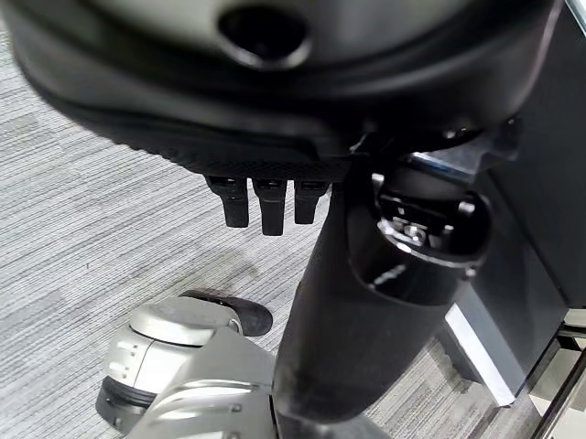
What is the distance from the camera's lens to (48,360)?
1.626 ft

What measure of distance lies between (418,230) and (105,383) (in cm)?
29.9

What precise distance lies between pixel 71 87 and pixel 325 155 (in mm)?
50

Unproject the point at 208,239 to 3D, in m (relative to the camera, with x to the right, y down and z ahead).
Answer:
(-0.217, 0.021, 0.614)

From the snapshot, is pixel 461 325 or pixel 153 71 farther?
pixel 461 325

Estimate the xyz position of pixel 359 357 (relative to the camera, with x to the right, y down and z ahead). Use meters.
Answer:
(0.014, 0.034, 0.074)

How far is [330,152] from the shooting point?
0.212 ft

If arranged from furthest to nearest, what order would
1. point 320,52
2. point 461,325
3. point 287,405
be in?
1. point 461,325
2. point 287,405
3. point 320,52

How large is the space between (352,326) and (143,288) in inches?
23.75

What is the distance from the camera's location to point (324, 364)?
0.262 feet

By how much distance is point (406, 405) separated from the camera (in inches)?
27.92

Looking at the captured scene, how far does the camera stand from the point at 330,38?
4.3 cm

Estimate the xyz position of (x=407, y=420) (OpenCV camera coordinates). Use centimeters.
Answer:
(25.7, 48.4, 70.6)

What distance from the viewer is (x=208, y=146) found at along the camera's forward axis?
63mm

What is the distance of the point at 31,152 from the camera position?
53.5cm

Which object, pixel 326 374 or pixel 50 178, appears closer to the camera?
pixel 326 374

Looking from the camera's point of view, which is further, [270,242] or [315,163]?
[270,242]

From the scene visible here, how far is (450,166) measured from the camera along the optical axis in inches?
2.59

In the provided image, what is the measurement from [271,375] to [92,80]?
0.552ft

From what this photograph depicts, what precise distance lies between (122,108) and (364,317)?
68 mm

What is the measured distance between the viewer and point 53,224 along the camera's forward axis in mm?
528

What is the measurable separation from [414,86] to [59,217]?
69.1 cm

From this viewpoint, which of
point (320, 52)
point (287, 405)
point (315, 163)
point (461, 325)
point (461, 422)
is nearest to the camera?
point (320, 52)
